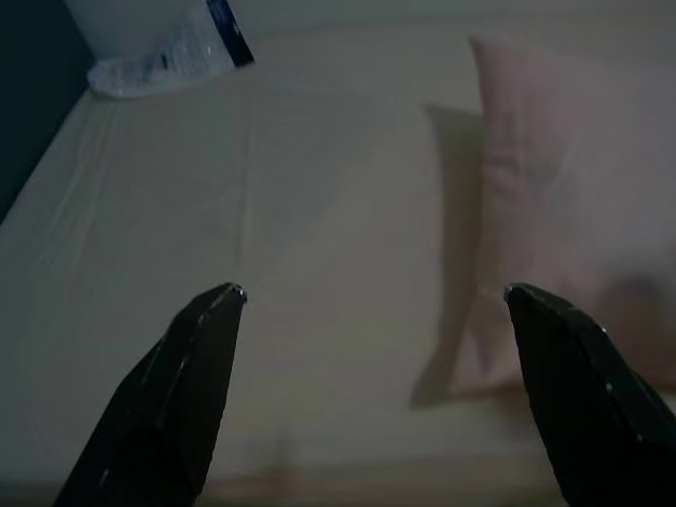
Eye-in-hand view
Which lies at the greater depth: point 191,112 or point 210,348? point 191,112
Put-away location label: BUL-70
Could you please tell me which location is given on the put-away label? It is BUL-70.
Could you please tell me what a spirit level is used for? It is used to check whether a surface is level or upright.
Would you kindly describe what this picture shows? Two dark gripper fingers reach over a dimly lit, pale fabric-covered surface with a pink pillow on the right and a clear plastic package with a dark blue part at the top left.
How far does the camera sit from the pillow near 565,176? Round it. about 15 inches
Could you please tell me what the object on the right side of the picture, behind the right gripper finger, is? It is a pink pillow.
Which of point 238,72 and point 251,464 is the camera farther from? point 238,72
